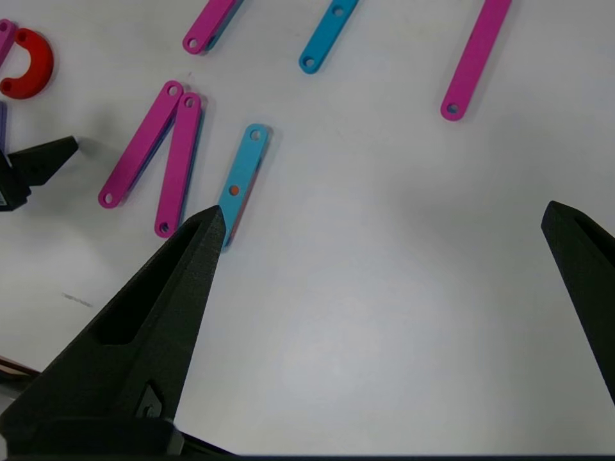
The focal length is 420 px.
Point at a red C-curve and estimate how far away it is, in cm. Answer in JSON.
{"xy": [36, 63], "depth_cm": 39.3}
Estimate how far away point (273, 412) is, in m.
0.346
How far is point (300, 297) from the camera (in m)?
0.348
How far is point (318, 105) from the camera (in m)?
0.358
